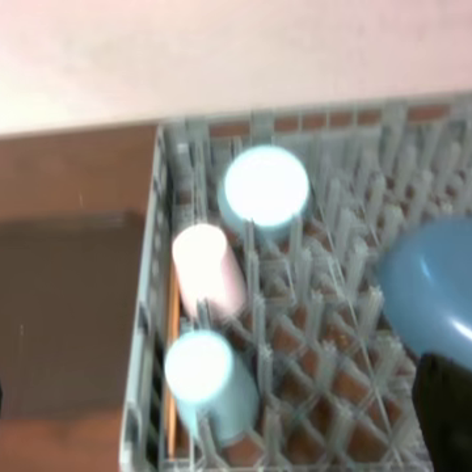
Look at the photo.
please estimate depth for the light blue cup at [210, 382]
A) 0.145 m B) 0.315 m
B

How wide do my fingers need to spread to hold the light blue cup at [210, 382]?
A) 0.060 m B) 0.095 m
A

